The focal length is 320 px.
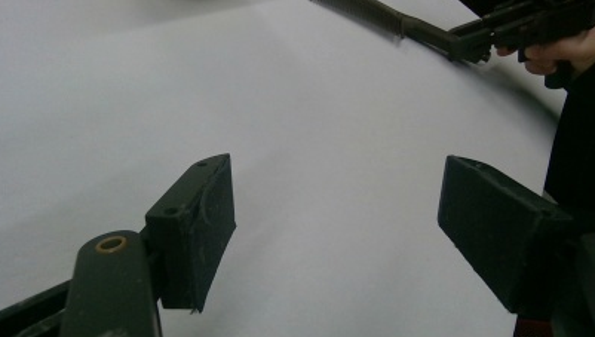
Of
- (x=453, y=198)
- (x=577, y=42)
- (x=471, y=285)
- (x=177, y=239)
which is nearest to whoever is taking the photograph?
(x=177, y=239)

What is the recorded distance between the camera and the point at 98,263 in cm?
6.1

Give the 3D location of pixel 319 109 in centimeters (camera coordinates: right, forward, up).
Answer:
(1.6, 23.6, 4.3)

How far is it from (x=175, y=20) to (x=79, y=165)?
12.8cm

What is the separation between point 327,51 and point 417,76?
0.103 metres

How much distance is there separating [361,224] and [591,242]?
0.442ft

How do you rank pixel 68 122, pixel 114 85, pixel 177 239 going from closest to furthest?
1. pixel 177 239
2. pixel 68 122
3. pixel 114 85

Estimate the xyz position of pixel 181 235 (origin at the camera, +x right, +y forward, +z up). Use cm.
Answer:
(-2.4, 6.8, -1.4)

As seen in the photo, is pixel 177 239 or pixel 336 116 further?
pixel 336 116

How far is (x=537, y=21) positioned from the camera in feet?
1.023

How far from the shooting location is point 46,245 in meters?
0.128

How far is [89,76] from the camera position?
0.578 ft

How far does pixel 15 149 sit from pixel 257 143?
113mm

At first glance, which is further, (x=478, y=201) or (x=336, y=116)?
(x=336, y=116)

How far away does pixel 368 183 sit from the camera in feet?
0.706

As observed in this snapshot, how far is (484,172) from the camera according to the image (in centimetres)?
8.6

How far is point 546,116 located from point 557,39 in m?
0.106

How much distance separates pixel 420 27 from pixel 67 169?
349mm

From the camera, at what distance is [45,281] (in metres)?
0.122

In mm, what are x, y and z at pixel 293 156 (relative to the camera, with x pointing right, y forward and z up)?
(-3, 201, 7)

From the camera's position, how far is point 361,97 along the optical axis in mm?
263

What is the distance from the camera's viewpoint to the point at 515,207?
0.242 feet
